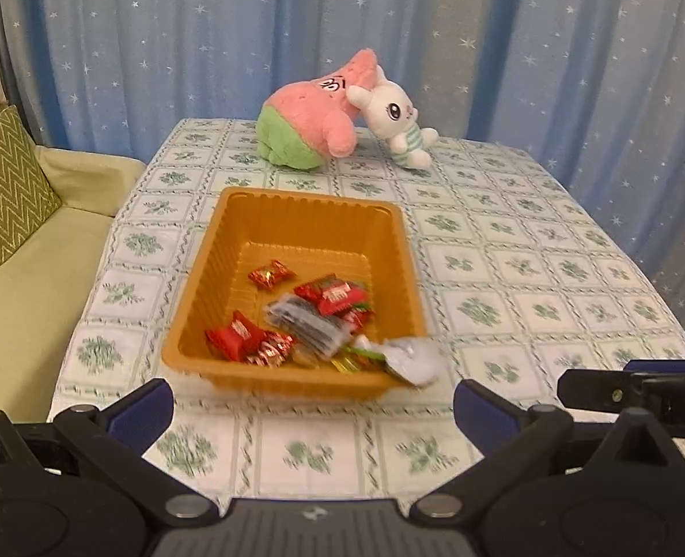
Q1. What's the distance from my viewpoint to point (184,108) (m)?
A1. 1.035

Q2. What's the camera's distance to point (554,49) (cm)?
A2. 80.8

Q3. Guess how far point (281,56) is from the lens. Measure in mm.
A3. 979

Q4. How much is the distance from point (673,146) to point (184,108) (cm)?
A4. 130.6

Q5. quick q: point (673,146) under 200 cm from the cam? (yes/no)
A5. yes

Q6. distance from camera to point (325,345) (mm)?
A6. 396

